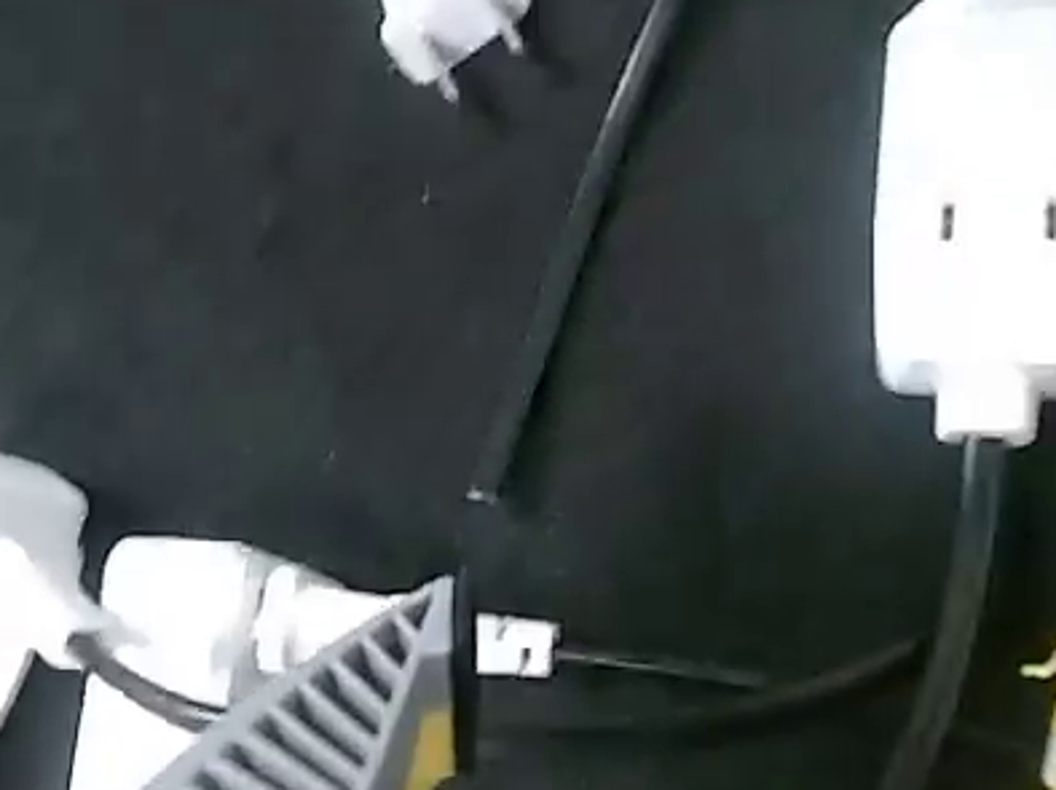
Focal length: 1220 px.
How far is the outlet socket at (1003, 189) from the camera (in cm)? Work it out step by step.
Actual size ≈ 4.0 cm
Edges: (999, 369), (1007, 42)
Size in pixels = sqrt((1007 - 999)^2 + (369 - 42)^2) = 327 px
Depth = focal length * actual size / size in pixels = 1220 * 4.0 / 327 = 14.9 cm
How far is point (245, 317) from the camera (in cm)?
20.9
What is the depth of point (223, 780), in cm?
9.5
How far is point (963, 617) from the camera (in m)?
0.154
